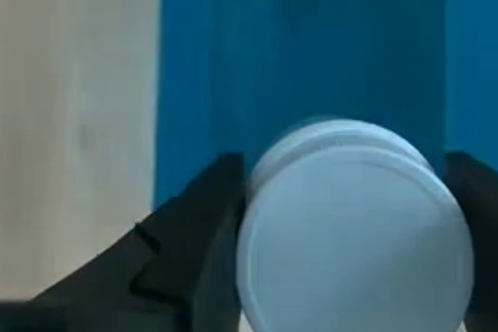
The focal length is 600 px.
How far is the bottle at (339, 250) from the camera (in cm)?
8.6
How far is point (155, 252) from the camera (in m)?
0.068
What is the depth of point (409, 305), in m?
0.085
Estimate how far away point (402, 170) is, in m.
0.085
